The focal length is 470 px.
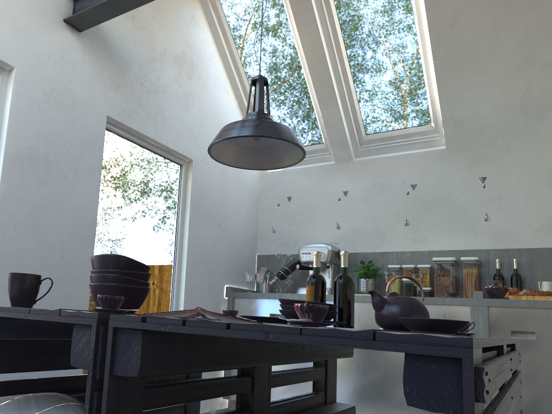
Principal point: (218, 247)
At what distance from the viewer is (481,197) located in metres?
3.81

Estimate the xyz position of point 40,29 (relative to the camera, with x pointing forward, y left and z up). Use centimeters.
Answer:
(281, 105, 130)

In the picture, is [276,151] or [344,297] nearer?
[344,297]

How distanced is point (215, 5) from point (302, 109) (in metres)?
1.22

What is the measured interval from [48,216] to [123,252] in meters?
0.71

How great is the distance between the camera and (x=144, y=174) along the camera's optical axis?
3630mm

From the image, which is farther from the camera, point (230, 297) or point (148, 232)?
point (230, 297)

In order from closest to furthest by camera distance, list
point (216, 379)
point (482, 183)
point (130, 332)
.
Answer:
point (130, 332)
point (216, 379)
point (482, 183)

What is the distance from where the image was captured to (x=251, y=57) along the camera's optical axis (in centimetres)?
445

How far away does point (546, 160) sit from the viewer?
11.8 ft

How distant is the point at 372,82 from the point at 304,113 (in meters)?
0.71

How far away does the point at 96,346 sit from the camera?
3.75 feet

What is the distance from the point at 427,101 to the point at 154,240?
2599mm

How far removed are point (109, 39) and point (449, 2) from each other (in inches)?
95.7

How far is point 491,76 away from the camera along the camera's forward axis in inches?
139

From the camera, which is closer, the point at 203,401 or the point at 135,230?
the point at 135,230

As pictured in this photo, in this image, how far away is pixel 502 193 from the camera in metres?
3.73

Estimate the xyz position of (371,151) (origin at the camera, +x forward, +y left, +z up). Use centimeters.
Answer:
(441, -145, 89)

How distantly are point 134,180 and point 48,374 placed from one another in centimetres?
152

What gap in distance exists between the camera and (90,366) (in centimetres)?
113

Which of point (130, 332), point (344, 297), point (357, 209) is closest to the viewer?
point (130, 332)

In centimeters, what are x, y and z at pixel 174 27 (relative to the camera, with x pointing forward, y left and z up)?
(390, 33, 182)

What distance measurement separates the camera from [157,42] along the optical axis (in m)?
3.70
